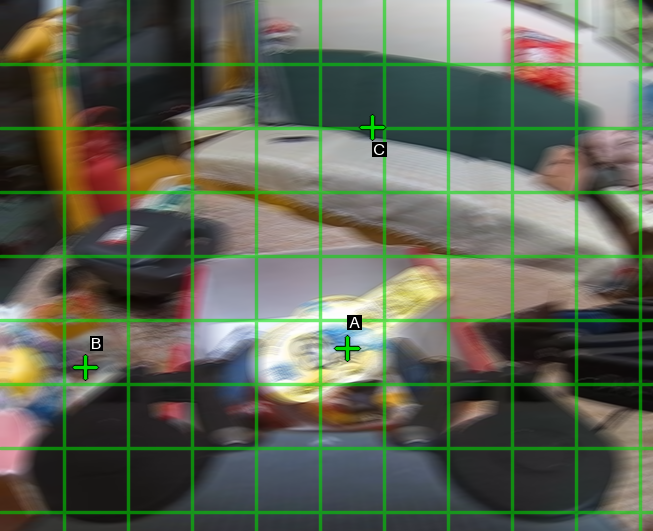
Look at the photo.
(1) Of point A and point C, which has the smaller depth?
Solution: point A
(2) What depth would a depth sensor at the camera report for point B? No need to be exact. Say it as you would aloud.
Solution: two hundred sixty-five millimetres
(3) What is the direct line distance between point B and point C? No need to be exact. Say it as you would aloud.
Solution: one thousand five hundred fifty-nine millimetres
